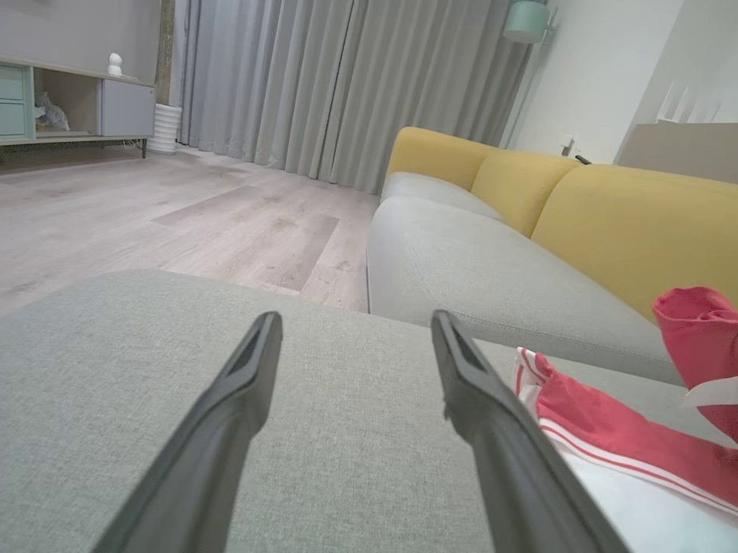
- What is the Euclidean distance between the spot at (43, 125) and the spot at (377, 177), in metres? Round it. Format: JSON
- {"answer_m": 2.5}
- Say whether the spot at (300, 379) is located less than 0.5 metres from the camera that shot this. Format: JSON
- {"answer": true}
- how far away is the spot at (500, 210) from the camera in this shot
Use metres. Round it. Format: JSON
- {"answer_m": 2.1}
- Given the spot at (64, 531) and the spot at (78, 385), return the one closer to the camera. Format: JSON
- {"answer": "spot at (64, 531)"}
